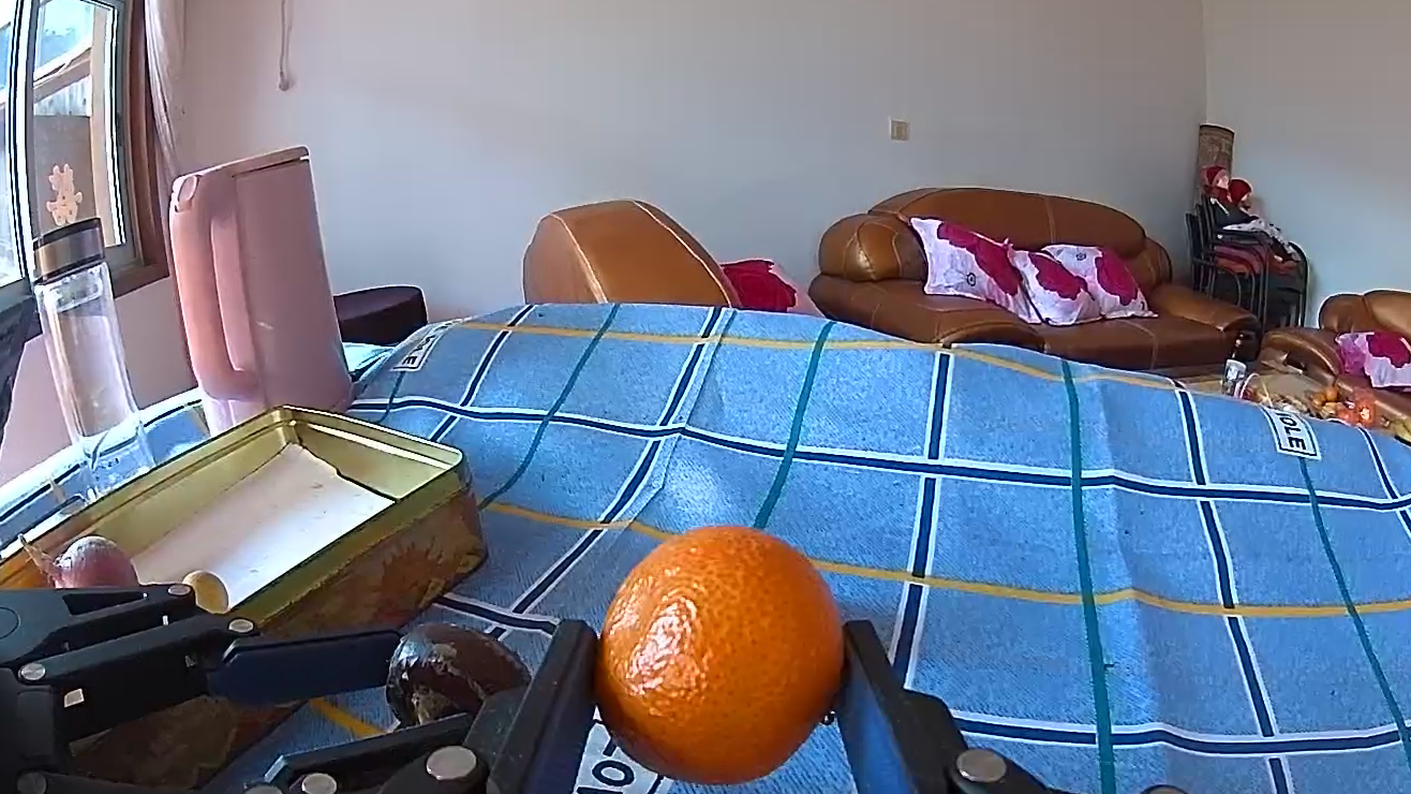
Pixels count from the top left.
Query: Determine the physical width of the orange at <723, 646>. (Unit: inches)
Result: roughly 1.6 in
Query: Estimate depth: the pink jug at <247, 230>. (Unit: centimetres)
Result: It's about 36.0 cm away.
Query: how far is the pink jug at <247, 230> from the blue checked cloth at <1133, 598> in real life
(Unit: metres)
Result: I'd say 0.573 m.
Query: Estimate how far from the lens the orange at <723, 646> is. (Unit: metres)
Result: Depth: 0.096 m.
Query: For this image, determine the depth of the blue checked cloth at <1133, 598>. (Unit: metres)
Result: Estimated at 0.240 m.
